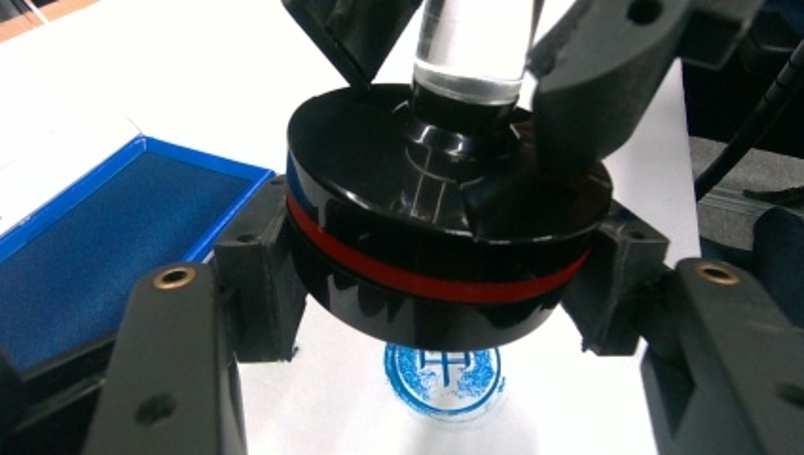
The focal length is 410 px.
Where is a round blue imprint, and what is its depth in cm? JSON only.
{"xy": [448, 383], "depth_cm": 14.4}
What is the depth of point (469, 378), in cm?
14.6
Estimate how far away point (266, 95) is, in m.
0.270
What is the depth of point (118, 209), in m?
0.182
